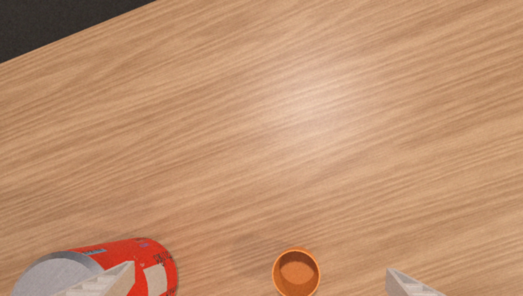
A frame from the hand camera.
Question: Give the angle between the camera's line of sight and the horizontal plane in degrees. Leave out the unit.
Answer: 78

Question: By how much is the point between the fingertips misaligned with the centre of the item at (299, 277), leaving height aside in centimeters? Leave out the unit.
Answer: 2.6

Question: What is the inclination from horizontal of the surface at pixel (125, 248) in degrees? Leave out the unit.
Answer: 90

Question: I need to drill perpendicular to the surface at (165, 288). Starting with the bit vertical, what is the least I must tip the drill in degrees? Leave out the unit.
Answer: 90

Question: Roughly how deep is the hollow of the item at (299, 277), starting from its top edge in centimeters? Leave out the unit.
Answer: 4.0

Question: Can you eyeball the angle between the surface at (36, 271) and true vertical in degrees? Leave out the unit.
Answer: 90

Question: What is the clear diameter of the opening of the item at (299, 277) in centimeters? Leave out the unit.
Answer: 3.4

